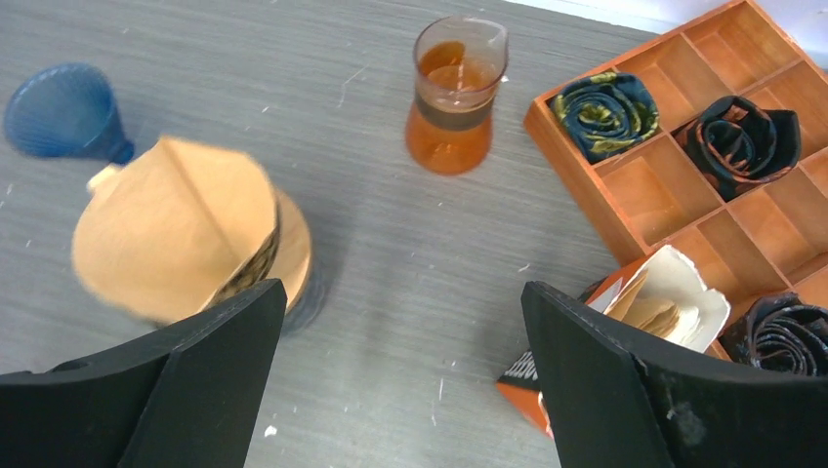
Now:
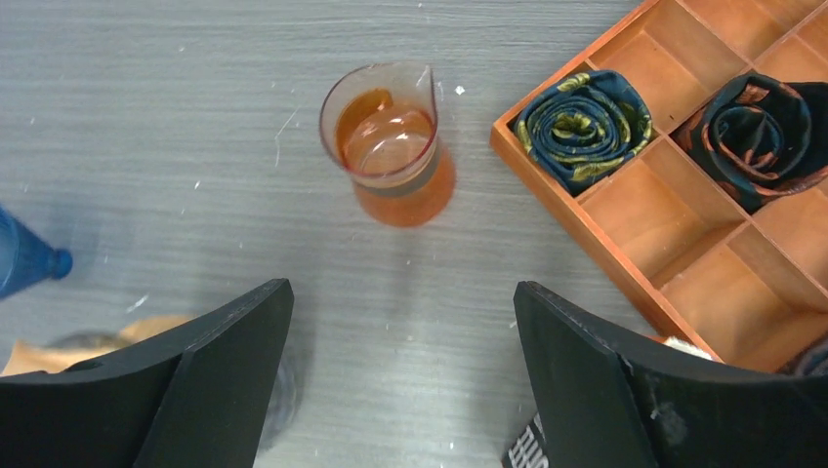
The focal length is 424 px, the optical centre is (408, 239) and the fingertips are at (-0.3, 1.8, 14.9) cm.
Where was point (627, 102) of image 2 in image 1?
[641, 102]
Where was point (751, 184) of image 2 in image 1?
[729, 173]
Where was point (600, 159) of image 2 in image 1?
[615, 139]
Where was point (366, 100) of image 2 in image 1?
[446, 49]
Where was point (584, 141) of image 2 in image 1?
[603, 127]
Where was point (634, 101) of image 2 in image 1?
[646, 101]
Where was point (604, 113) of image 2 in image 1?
[621, 109]
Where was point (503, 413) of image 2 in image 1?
[503, 342]
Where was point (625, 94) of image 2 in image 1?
[640, 94]
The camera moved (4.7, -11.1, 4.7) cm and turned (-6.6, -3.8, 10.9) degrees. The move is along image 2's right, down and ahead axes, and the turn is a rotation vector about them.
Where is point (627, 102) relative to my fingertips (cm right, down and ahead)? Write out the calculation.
In image 1: (641, 102)
Lens distortion: small
Corrected for the turn = (641, 102) rotated by (6.6, 3.8, -10.9) degrees = (654, -10)
Shift in y = -10 - 102 = -112 px
Pixels from centre = -10 - 239 = -249 px
Depth = (focal length * move down - pixels from centre * move ahead) / shift = (424 * (-11.1) - (-249) * 4.7) / (-112) = (-4706.4 - (-1170.3)) / (-112) = -3536.1 / (-112) = 31.6 cm
Right of the camera: about 16.5 cm
Down from the camera: about -10.3 cm
Offset = (right, down, depth) - fingertips = (16.5, -10.3, 31.6) - (-0.3, 1.8, 14.9) = (16.8, -12.1, 16.7) cm
If I closed now, would that point be between the fingertips? no
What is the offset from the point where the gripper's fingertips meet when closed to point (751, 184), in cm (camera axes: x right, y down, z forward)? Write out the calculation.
In image 1: (729, 173)
Lens distortion: small
Corrected for the turn = (729, 173) rotated by (6.6, 3.8, -10.9) degrees = (763, 48)
Shift in y = 48 - 184 = -136 px
Pixels from centre = 48 - 239 = -191 px
Depth = (focal length * move down - pixels from centre * move ahead) / shift = (424 * (-11.1) - (-191) * 4.7) / (-136) = (-4706.4 - (-897.7)) / (-136) = -3808.7 / (-136) = 28.0 cm
Right of the camera: about 23.0 cm
Down from the camera: about -3.7 cm
Offset = (right, down, depth) - fingertips = (23.0, -3.7, 28.0) - (-0.3, 1.8, 14.9) = (23.3, -5.5, 13.1) cm
If I closed now, would that point be between the fingertips? no
